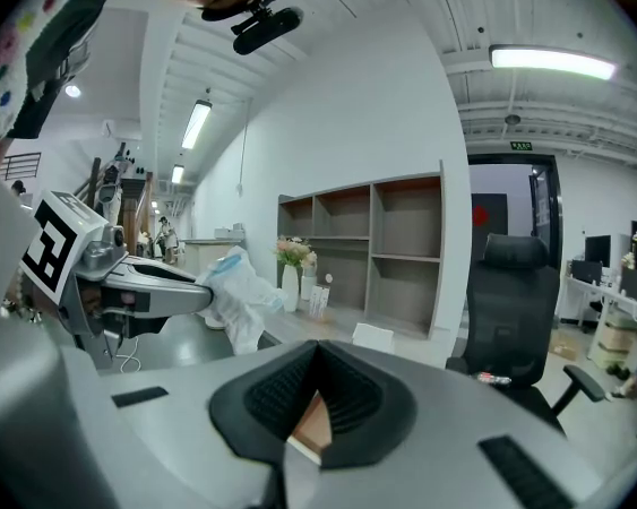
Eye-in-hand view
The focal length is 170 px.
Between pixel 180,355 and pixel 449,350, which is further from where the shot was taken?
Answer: The more distant is pixel 180,355.
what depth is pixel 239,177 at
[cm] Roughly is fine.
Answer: Roughly 183 cm from the viewpoint.
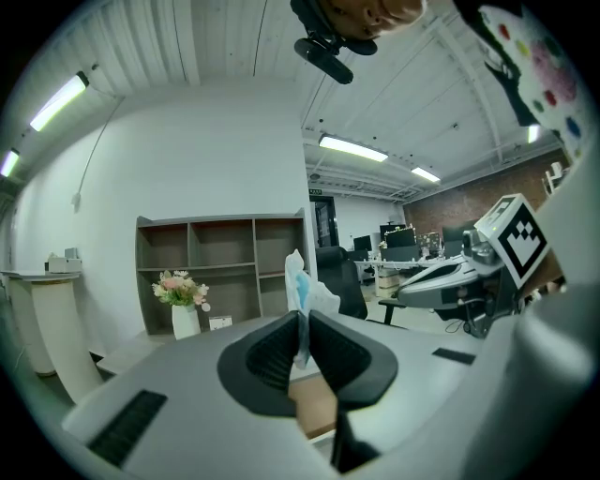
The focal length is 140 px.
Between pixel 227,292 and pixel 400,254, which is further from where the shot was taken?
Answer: The more distant is pixel 400,254.
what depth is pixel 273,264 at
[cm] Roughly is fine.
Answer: Roughly 75 cm from the viewpoint.
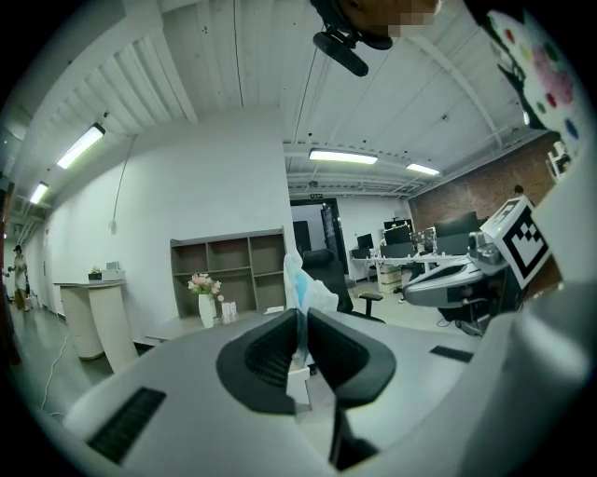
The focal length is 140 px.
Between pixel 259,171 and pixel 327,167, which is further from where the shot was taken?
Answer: The more distant is pixel 327,167.
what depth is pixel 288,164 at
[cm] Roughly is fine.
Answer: Roughly 248 cm from the viewpoint.
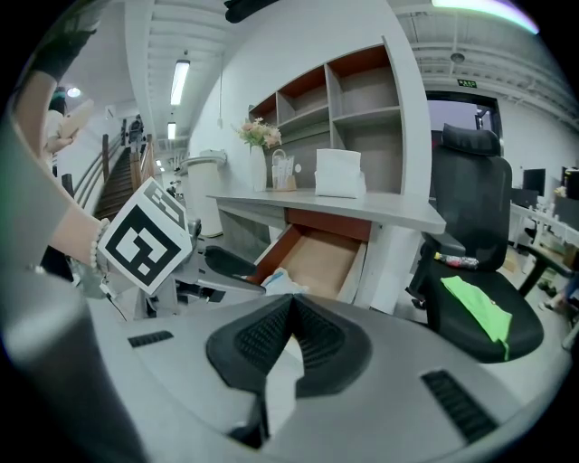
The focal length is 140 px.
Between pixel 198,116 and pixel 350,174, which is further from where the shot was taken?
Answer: The more distant is pixel 198,116.
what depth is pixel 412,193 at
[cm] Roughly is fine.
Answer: Roughly 41 cm from the viewpoint.
